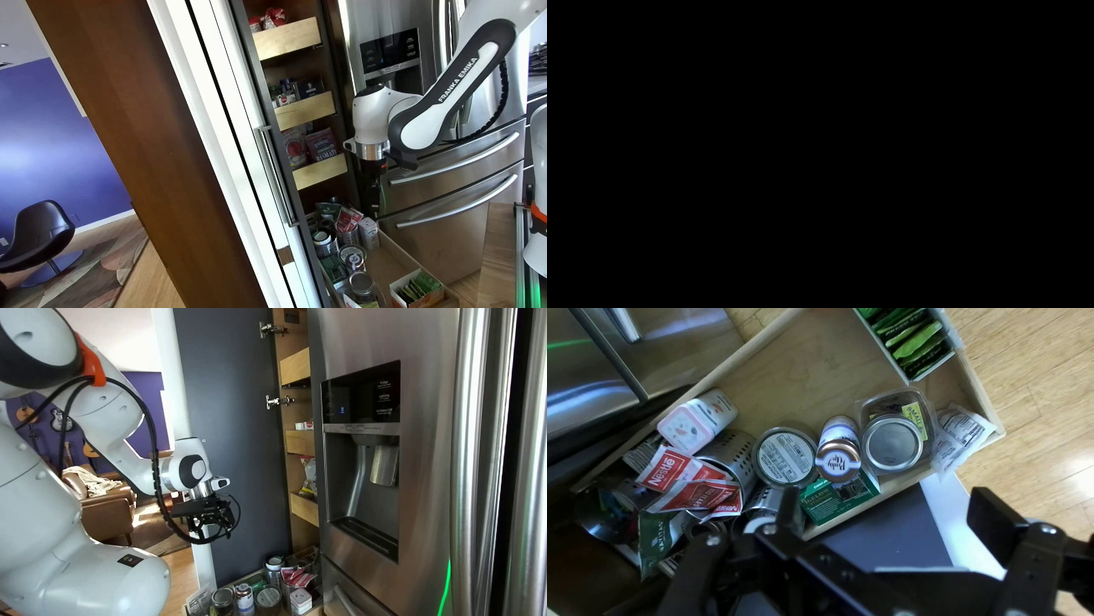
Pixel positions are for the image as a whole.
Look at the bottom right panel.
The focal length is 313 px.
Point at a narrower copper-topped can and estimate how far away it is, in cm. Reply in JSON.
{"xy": [838, 449], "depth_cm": 44.3}
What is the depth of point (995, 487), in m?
1.171
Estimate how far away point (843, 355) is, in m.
0.522
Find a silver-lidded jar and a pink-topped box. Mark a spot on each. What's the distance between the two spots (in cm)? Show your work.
Silver-lidded jar: at (893, 442), depth: about 44.8 cm
Pink-topped box: at (694, 421), depth: about 45.1 cm
Gap in the image plane: about 28.8 cm
Depth gap = 45.1 - 44.8 = 0.3 cm
Total distance = sqrt(gap in the image plane^2 + depth gap^2) = sqrt(28.8^2 + 0.3^2) = 28.8 cm
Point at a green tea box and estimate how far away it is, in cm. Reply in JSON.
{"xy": [838, 495], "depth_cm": 53.4}
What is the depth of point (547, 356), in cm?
40.2
